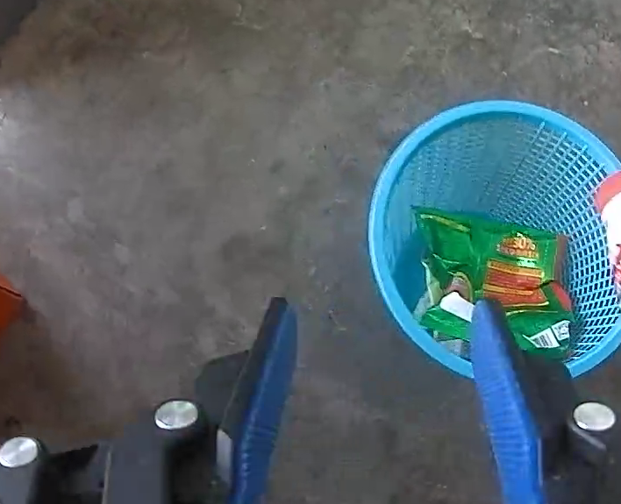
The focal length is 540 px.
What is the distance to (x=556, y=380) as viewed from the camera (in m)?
0.08

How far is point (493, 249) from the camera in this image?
1.746 ft

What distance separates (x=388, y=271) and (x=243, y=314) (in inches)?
10.10

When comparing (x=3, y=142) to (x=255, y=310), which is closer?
(x=255, y=310)

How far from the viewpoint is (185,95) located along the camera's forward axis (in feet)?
2.32

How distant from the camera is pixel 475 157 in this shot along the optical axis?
509 millimetres

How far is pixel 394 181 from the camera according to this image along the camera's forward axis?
1.386 ft

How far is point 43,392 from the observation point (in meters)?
0.60

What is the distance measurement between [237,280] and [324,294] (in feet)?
0.34

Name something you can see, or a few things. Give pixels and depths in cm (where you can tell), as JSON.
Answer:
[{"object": "blue mesh waste basket", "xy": [447, 149]}, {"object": "green snack bag", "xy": [491, 276], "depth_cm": 52.5}]

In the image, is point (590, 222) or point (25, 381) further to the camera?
point (25, 381)

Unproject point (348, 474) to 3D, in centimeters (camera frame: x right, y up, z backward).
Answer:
(3.7, -24.9, -56.5)

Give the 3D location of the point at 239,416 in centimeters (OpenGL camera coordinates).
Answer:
(-1.2, -2.6, -8.3)

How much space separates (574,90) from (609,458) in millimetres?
755

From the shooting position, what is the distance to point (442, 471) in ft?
1.84

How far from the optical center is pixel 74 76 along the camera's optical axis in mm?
725

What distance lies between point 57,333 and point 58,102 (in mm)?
334

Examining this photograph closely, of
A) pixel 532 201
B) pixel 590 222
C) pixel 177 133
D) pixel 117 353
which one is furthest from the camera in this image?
pixel 177 133
